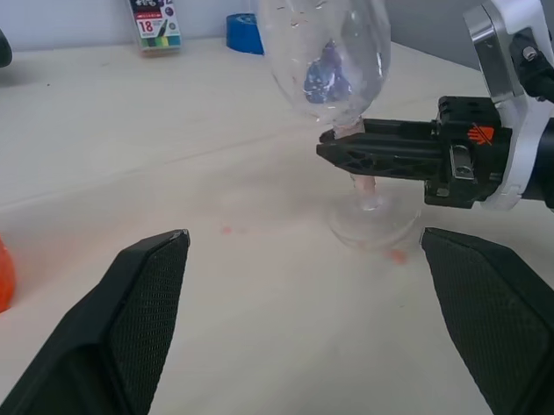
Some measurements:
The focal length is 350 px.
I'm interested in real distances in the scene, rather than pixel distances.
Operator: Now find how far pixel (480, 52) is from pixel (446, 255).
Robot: approximately 11.9 centimeters
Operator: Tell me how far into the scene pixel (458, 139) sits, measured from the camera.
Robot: approximately 18.3 centimeters
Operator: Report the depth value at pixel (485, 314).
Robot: approximately 7.3 centimeters
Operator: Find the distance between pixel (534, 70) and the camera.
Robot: approximately 14.6 centimeters
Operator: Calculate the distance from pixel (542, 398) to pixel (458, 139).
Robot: approximately 15.0 centimeters
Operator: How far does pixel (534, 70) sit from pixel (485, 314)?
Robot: approximately 12.7 centimeters
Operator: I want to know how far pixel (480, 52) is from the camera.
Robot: approximately 15.8 centimeters
